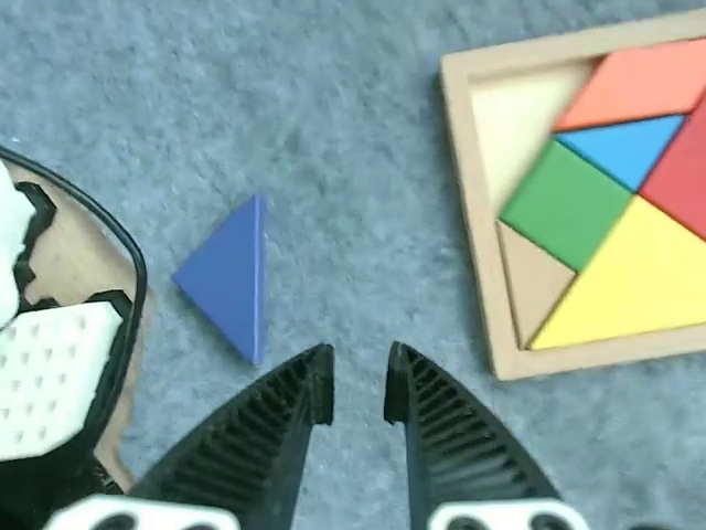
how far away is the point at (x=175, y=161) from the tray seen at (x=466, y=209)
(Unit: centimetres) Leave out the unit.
11.5
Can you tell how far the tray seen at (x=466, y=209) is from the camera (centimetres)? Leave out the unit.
18.6
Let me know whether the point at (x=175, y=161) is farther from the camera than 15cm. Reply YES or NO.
YES.
